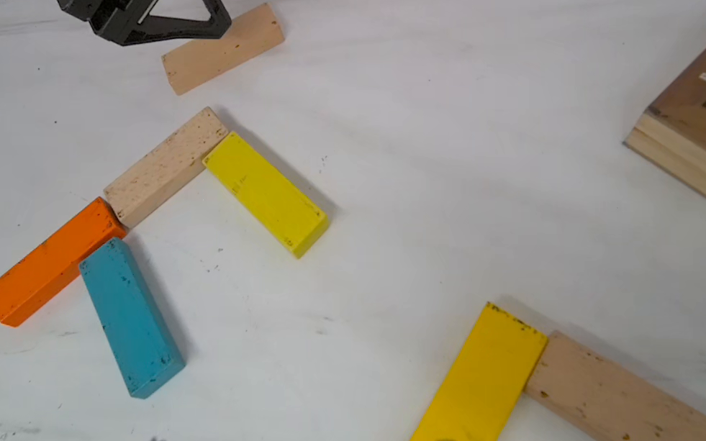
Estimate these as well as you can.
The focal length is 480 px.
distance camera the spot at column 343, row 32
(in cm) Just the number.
34.8
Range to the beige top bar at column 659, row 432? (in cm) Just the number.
22.0
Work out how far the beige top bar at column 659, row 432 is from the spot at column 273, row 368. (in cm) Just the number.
17.4
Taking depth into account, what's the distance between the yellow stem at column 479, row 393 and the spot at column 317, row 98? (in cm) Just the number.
19.8
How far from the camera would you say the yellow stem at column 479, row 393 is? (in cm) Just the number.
23.2
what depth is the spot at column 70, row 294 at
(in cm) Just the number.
29.3
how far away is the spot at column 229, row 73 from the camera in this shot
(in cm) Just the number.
34.7
